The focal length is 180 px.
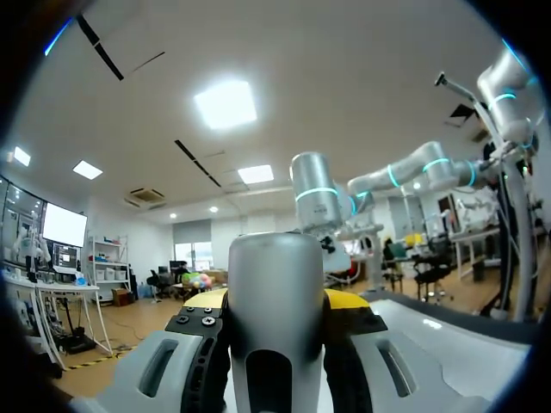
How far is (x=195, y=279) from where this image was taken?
1.926 meters

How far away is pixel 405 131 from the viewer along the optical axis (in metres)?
2.324

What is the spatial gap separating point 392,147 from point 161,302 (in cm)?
617.7

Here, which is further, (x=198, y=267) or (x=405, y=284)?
(x=198, y=267)

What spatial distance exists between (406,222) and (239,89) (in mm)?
5323

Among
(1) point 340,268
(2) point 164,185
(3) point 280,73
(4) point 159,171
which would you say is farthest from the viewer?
(2) point 164,185

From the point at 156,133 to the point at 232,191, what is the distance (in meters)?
2.350

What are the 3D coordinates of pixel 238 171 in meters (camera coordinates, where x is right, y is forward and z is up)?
(-0.772, 3.255, 0.759)

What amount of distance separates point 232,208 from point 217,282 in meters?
2.801

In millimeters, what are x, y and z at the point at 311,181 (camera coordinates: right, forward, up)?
(69, 394, 69)

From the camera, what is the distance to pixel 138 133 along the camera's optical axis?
5.523 feet

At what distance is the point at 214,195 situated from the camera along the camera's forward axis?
13.558ft

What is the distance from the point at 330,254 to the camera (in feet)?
1.099

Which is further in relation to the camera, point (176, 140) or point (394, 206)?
point (394, 206)

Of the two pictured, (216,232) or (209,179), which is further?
(216,232)

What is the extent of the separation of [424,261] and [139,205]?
226.27 inches

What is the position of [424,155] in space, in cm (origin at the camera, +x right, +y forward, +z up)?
(53.9, 50.0, 21.5)

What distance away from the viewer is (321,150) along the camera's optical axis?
290.6 cm

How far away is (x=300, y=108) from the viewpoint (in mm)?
1958

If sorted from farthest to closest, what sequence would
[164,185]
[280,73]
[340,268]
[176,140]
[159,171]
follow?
[164,185], [159,171], [176,140], [280,73], [340,268]

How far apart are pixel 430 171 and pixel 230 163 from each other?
114.08 inches

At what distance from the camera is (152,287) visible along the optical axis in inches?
157.25

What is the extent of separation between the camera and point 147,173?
2587 mm
